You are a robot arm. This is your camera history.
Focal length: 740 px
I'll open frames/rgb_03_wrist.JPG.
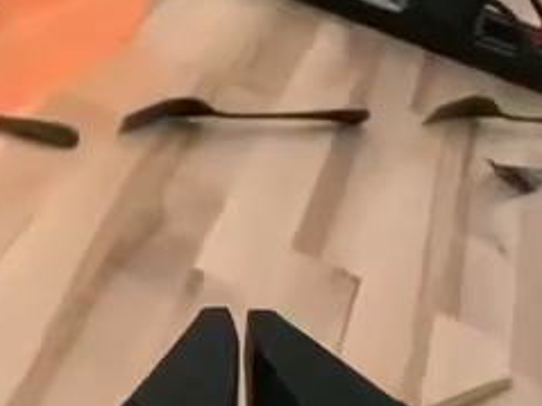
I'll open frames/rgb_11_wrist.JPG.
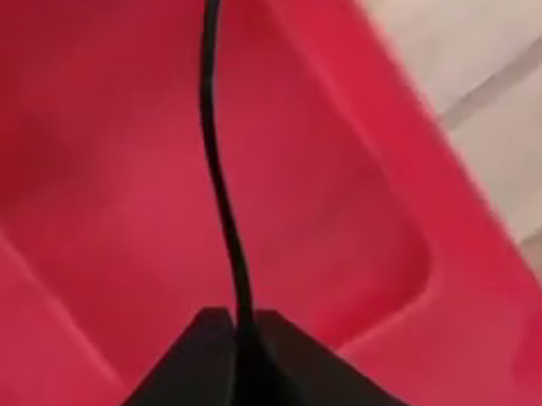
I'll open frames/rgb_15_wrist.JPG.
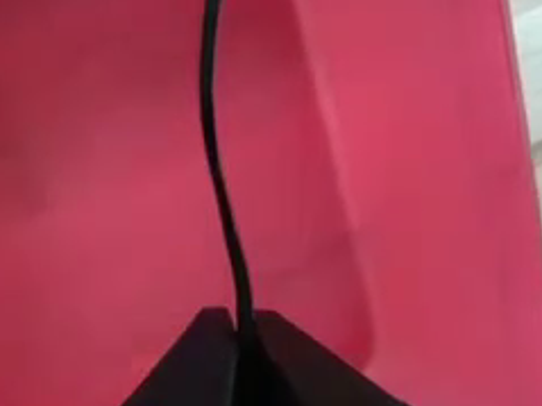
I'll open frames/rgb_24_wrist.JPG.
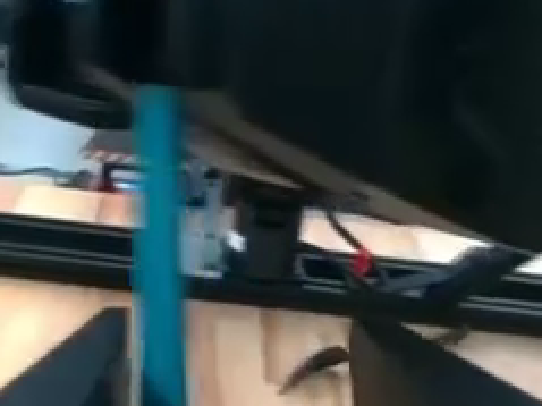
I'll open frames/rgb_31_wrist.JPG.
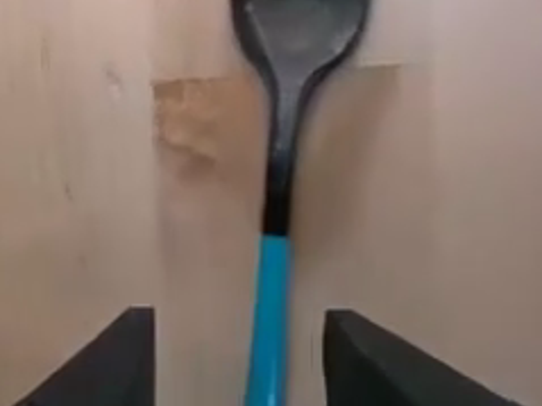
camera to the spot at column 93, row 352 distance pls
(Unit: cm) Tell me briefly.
It's 8.6cm away.
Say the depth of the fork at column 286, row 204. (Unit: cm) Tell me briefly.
Roughly 11.8cm from the viewpoint.
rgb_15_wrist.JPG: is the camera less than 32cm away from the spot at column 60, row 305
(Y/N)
Y
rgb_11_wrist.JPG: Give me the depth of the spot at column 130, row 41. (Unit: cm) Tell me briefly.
Depth: 21.3cm.
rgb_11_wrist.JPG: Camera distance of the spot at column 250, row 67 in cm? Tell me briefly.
About 21.9cm from the camera.
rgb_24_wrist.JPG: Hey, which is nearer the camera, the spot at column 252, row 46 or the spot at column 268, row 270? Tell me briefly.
The spot at column 252, row 46, it seems.
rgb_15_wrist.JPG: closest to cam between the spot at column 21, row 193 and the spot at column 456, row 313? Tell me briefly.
Looks like the spot at column 21, row 193.
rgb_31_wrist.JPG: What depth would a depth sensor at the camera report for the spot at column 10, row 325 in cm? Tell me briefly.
13.1cm, roughly.
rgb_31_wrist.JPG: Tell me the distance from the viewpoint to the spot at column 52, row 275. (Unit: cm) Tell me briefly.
That's 12.8cm.
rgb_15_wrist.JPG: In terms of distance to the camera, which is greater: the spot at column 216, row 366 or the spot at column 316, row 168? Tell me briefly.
It would be the spot at column 316, row 168.
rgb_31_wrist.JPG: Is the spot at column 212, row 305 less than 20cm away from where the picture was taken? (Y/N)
Y
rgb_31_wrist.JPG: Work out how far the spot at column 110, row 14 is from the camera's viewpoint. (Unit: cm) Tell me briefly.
Maybe 12.1cm.
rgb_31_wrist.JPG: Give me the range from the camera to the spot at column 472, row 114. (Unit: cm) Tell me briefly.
That's 11.2cm.
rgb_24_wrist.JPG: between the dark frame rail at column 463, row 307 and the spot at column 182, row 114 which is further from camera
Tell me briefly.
The dark frame rail at column 463, row 307 is further.
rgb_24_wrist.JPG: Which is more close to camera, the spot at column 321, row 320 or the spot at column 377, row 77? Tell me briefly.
The spot at column 377, row 77 is nearer the lens.
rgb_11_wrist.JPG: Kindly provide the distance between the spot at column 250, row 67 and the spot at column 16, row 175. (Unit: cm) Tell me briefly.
Straight line: 7.8cm.
